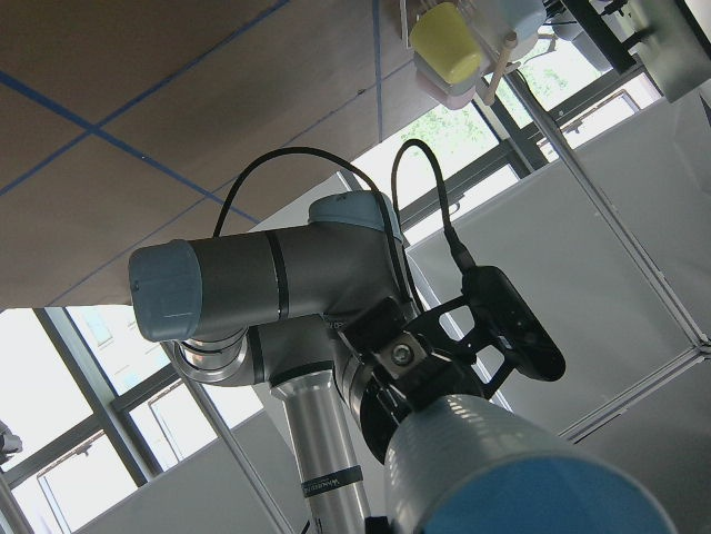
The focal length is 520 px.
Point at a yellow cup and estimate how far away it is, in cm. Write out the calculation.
Pixel: (440, 38)
Edges: (424, 58), (469, 32)
Apparent span = √((469 − 424)² + (58 − 32)²) = 52 px
True span ≈ 6.6 cm
Depth = focal length × true span / apparent span = 520 × 6.6 / 52 = 66.0 cm
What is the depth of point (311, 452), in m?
0.699
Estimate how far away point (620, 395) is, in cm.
132.5
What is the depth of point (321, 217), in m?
0.461
